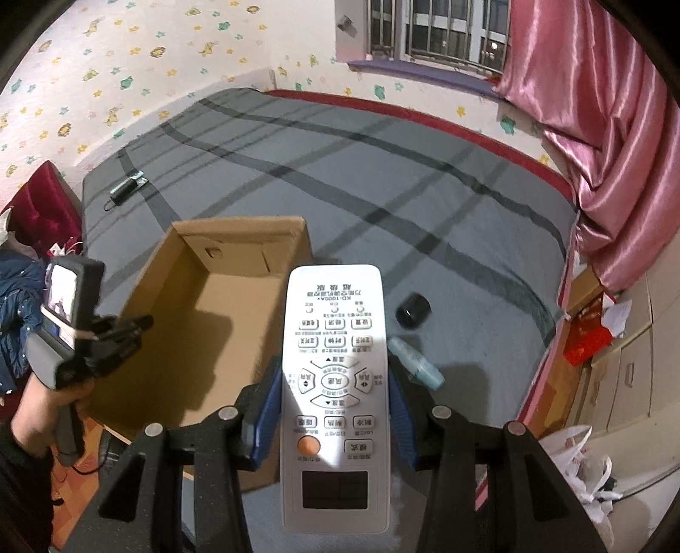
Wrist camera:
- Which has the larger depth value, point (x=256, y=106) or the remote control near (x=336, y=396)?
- Point (x=256, y=106).
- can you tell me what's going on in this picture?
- a gripper is holding a white remote control over a bed with a grey striped cover, where an open cardboard box and a few small items are lying, while a person's hand holds another handheld device on the left.
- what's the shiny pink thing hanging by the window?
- it's a curtain.
